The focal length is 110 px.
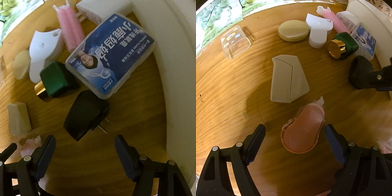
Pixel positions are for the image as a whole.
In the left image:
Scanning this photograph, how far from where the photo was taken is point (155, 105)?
0.398ft

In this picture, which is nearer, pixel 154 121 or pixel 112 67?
pixel 112 67

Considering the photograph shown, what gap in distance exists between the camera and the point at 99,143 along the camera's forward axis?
13.7 cm

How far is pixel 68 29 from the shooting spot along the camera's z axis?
11.3 centimetres

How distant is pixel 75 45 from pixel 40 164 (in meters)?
0.124

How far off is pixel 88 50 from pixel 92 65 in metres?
0.017

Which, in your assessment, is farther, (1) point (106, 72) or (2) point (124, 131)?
(2) point (124, 131)

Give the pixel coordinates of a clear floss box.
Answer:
[110, 55]

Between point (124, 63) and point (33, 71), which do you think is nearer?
point (124, 63)

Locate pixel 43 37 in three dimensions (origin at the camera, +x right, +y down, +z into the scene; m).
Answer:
(-0.075, -0.091, 0.122)

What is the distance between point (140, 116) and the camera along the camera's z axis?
12.5 cm

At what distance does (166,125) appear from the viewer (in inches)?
4.69

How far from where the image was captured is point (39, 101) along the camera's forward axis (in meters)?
0.150

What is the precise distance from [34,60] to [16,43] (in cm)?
10.6

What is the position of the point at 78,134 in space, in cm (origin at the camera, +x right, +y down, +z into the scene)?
(-2.2, 4.2, 11.7)

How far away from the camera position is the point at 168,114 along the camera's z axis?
0.355ft

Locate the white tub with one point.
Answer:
(178, 73)

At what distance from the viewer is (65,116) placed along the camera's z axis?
0.143m

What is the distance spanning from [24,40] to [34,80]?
4.16 inches

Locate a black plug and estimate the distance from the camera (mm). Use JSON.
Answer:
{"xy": [85, 114], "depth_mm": 113}
